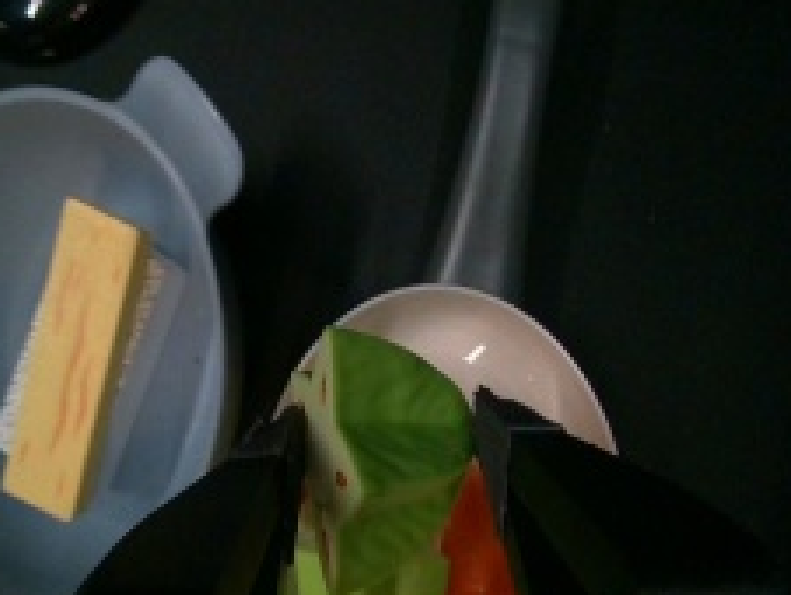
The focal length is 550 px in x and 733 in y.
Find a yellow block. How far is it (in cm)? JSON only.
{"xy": [68, 355], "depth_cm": 16.3}
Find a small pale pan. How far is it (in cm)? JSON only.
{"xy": [547, 372], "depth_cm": 17.4}
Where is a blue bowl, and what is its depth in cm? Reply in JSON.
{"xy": [19, 215], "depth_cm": 18.3}
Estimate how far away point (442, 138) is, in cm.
19.1
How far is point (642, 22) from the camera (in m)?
0.183
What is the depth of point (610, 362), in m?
0.185
